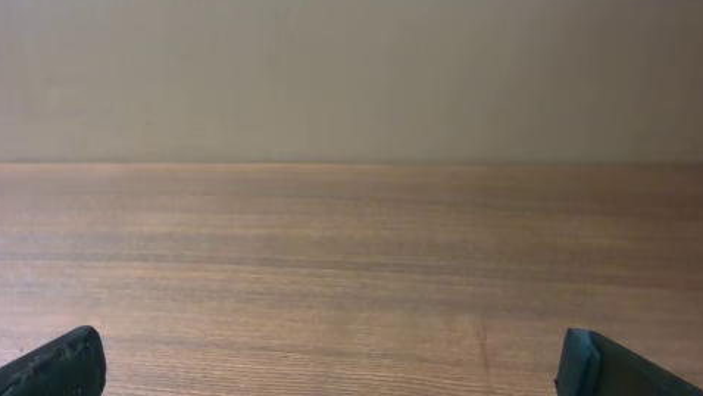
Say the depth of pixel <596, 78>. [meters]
0.570

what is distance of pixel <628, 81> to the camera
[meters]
0.569

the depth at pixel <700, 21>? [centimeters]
53.1

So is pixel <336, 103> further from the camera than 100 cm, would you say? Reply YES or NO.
NO

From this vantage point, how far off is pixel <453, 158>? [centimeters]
63.3

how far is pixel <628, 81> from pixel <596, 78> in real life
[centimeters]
3.8

